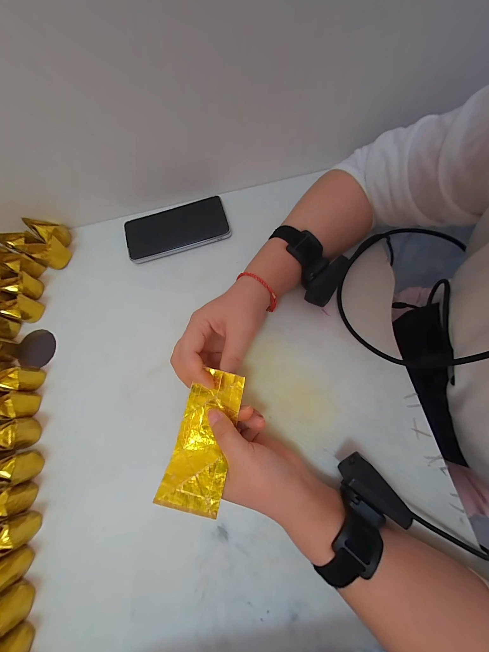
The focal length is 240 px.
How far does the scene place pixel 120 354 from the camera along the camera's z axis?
14.53 inches

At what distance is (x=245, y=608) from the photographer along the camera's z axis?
259 millimetres

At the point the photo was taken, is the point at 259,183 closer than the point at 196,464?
No

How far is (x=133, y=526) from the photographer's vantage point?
28.3cm

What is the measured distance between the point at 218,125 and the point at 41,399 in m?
0.423

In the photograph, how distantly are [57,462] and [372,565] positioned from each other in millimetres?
369

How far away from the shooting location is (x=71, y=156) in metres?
0.371

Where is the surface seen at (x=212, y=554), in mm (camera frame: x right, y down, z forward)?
(-36, 257, 274)

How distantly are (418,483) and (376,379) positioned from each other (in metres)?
0.120

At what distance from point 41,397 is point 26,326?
116 mm

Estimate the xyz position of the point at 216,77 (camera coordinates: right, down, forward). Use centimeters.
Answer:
(-2.6, -23.0, 22.5)

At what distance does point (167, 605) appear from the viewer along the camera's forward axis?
10.28 inches

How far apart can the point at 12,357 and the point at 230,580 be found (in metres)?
0.403

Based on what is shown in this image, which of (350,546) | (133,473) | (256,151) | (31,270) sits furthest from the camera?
(31,270)

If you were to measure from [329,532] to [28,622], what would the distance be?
0.346 metres

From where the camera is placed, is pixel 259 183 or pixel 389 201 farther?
pixel 259 183

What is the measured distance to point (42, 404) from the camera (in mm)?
333

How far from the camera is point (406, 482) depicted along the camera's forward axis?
10.91 inches

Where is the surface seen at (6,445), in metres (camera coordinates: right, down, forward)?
(-0.299, 0.150, 0.305)

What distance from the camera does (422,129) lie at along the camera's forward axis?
0.256m

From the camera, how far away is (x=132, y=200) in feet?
1.415

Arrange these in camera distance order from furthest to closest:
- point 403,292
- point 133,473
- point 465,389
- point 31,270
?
point 403,292
point 31,270
point 133,473
point 465,389

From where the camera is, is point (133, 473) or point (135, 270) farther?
point (135, 270)
